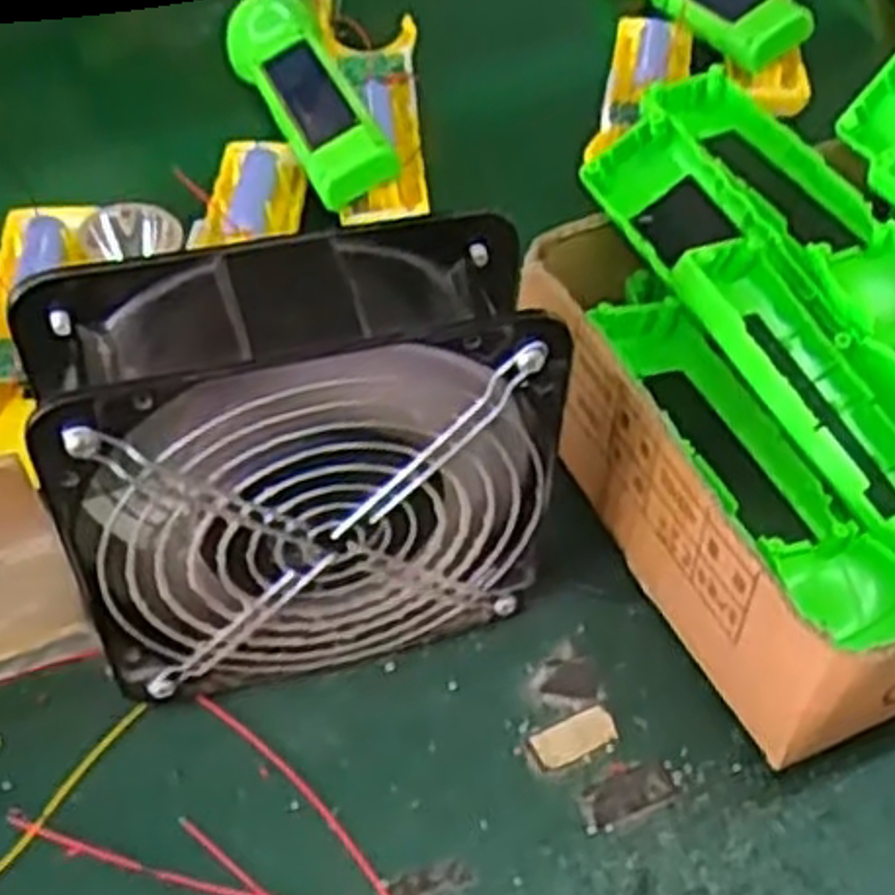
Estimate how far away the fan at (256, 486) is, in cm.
38.4
